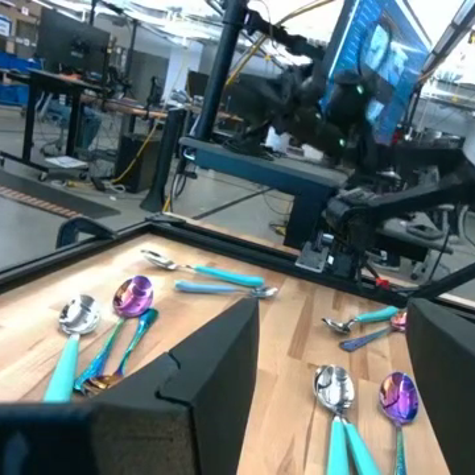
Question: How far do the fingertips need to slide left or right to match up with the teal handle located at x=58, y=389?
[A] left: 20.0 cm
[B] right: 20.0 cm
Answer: [A] left: 20.0 cm

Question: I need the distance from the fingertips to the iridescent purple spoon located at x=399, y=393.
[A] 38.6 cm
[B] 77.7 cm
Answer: [A] 38.6 cm

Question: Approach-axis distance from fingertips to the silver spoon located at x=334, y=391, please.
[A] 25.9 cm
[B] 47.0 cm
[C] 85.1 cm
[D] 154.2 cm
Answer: [A] 25.9 cm

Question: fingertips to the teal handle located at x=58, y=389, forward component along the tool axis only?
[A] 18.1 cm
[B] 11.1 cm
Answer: [A] 18.1 cm

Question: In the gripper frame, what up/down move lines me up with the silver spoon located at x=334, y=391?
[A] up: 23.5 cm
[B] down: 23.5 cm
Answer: [B] down: 23.5 cm

